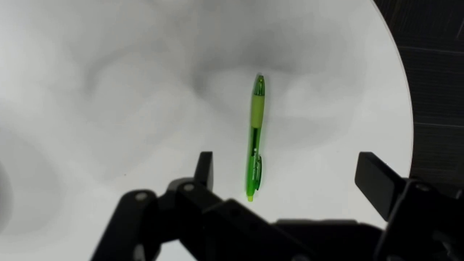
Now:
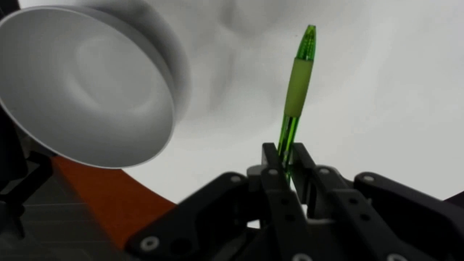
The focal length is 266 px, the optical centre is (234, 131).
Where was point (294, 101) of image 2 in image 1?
moved
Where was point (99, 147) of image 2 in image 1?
out of view
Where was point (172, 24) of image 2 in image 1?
out of view
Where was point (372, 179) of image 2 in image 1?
on the gripper
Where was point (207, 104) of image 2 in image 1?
[32, 221]
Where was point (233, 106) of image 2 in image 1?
[62, 225]
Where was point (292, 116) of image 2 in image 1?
moved
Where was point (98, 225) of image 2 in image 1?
out of view
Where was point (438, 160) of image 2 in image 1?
out of view
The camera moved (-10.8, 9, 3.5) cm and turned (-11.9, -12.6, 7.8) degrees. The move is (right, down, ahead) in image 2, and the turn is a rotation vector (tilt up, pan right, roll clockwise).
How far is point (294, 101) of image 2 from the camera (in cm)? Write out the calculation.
In image 1: it moved, so can't triangulate
Depth by eye ≈ 15.8 cm
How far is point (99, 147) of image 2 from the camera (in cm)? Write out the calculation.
In image 1: out of view, so can't triangulate
Depth by eye ≈ 31.5 cm
